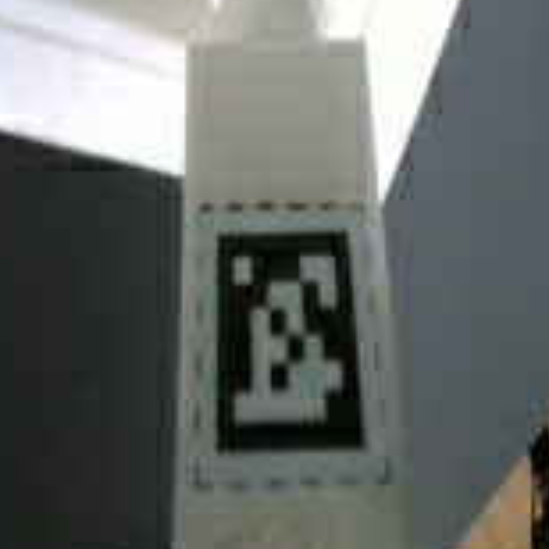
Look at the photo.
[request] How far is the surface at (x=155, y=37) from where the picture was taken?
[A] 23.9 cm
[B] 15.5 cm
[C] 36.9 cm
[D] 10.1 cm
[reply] [B] 15.5 cm
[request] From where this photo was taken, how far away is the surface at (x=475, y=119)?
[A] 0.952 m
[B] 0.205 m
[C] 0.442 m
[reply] [B] 0.205 m
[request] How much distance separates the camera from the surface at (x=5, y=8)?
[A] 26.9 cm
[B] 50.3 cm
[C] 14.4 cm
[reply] [C] 14.4 cm
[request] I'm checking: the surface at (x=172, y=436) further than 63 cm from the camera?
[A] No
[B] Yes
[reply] [A] No
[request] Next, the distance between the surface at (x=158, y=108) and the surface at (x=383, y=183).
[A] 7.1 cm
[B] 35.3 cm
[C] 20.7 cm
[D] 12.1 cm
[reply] [A] 7.1 cm
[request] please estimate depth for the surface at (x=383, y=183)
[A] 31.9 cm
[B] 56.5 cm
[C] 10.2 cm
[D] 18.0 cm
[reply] [D] 18.0 cm
